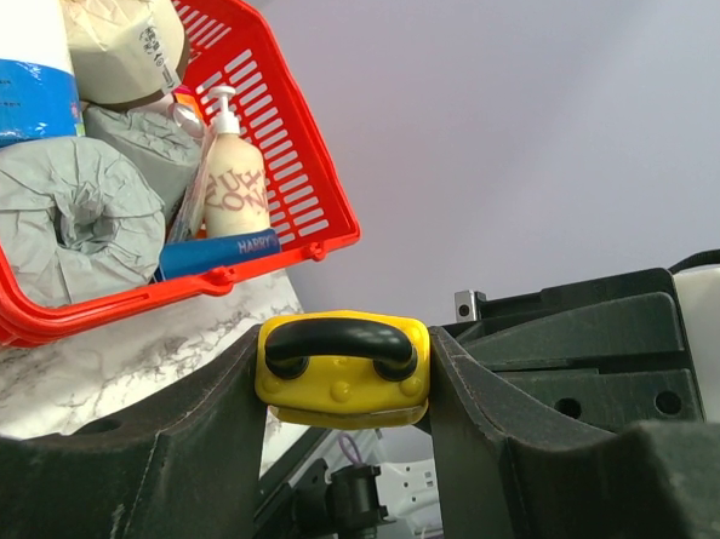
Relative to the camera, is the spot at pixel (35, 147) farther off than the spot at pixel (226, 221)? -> no
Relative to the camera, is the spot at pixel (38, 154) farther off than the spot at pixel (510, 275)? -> no
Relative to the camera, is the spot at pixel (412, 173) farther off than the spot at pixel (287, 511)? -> yes
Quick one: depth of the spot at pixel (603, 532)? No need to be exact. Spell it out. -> four centimetres
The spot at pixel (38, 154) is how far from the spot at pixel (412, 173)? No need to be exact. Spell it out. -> sixty-four centimetres
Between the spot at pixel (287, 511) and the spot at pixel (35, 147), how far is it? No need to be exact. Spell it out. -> fifty-four centimetres
